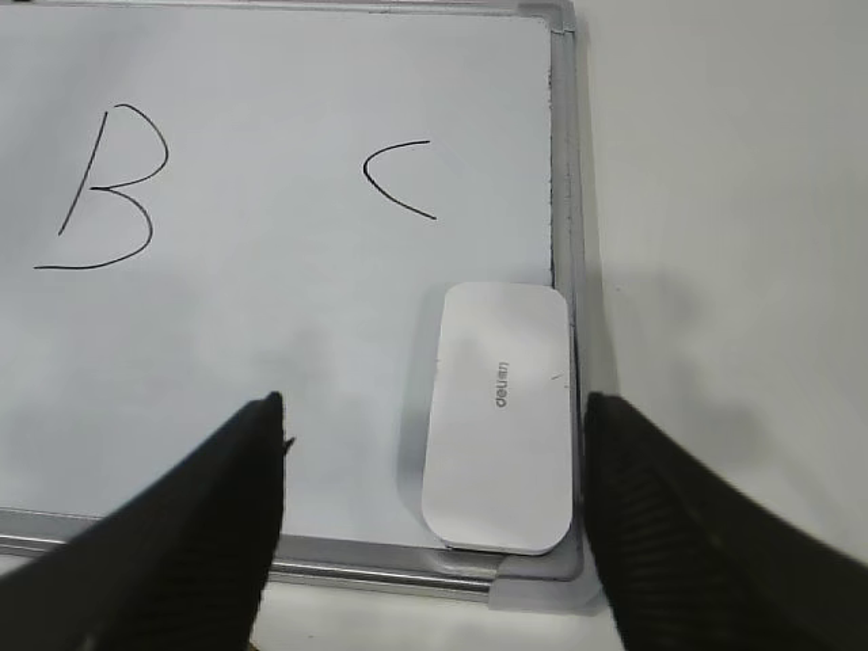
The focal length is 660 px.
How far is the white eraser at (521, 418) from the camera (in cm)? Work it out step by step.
Physical span ~ 5.3 cm
Edge pixels: (430, 414), (571, 421)
Apparent span = sqrt((571 - 430)**2 + (421 - 414)**2) = 141 px
Depth = focal length * physical span / apparent span = 660 * 5.3 / 141 = 24.8 cm
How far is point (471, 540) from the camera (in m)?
0.22
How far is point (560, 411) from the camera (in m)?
0.25
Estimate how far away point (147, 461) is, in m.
0.28
